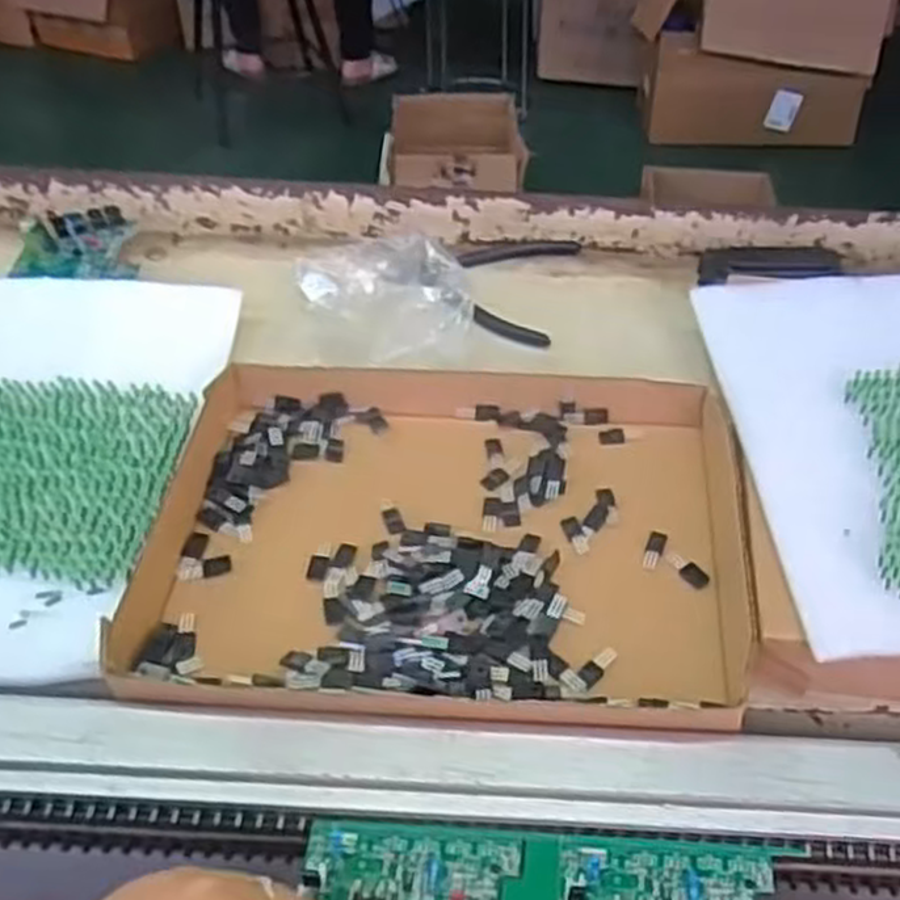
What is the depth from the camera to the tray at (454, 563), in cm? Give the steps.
Opposite edges: (101, 628), (750, 657)
True size parallel to the image plane ≈ 36.5 cm
Size in pixels = sqrt((750 - 101)^2 + (657 - 628)^2) = 650 px
Focal length ≈ 1000 px
Distance from the camera = focal length * true size / size in pixels = 1000 * 36.5 / 650 = 56.2 cm
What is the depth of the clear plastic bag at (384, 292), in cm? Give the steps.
Opposite edges: (303, 300), (472, 300)
True size parallel to the image plane ≈ 11.7 cm
Size in pixels = 472 - 303 = 169 px
Distance from the camera = focal length * true size / size in pixels = 1000 * 11.7 / 169 = 69.2 cm
